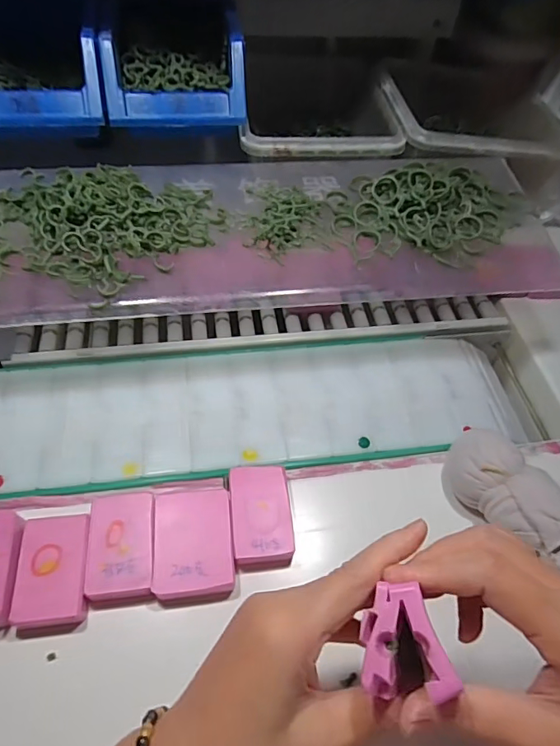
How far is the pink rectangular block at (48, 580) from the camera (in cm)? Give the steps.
Edge pixels: (48, 517), (46, 628)
Physical size ~ 7.5 cm
Size in pixels = sqrt((48 - 46)**2 + (628 - 517)**2) = 111 px
Focal length ~ 480 px
Distance = focal length * physical size / size in pixels = 480 * 7.5 / 111 = 32.4 cm
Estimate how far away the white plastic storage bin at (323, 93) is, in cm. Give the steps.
Edge pixels: (238, 138), (405, 138)
Physical size ~ 18.4 cm
Size in pixels = 405 - 238 = 167 px
Distance = focal length * physical size / size in pixels = 480 * 18.4 / 167 = 52.9 cm
